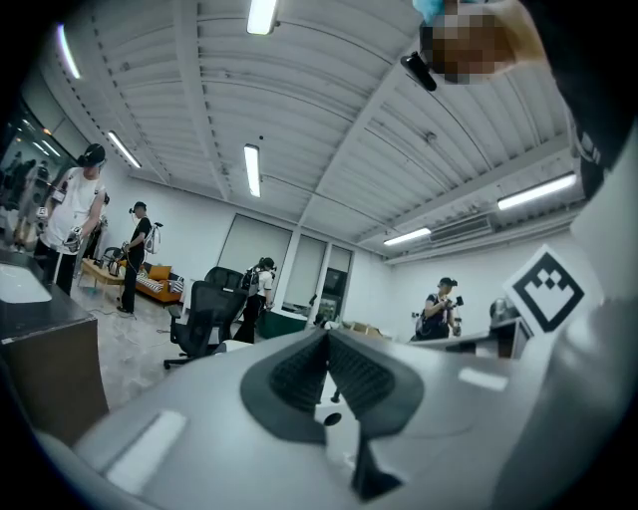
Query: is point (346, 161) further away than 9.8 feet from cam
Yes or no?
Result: no
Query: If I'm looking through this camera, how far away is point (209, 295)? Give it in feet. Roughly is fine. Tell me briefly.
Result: Looks like 3 feet.
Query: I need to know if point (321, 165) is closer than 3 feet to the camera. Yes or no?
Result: no
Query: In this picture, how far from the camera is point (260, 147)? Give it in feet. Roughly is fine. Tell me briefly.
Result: It's 6 feet away.
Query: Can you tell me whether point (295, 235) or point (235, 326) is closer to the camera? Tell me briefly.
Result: Point (235, 326) is closest.
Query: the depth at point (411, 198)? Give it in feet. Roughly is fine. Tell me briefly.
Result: I'd say 7 feet.
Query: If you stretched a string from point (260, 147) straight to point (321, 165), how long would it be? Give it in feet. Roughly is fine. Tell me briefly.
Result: Best guess: 3 feet.
